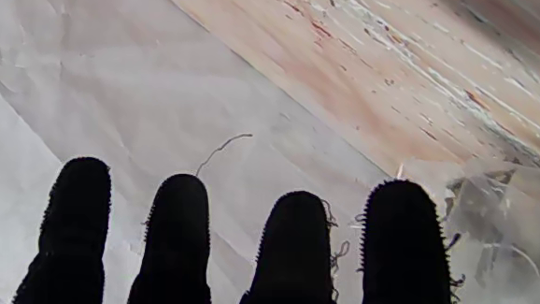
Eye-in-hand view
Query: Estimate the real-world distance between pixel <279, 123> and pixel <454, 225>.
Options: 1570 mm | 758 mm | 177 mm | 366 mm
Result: 366 mm
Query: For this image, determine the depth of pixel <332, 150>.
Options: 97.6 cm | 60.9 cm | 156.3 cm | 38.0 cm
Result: 60.9 cm
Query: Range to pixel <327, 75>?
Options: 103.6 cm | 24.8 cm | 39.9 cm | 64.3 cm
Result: 39.9 cm
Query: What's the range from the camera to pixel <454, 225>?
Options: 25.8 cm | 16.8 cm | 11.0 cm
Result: 25.8 cm
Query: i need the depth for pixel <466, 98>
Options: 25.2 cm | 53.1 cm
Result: 25.2 cm
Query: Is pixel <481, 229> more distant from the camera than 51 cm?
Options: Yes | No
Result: No
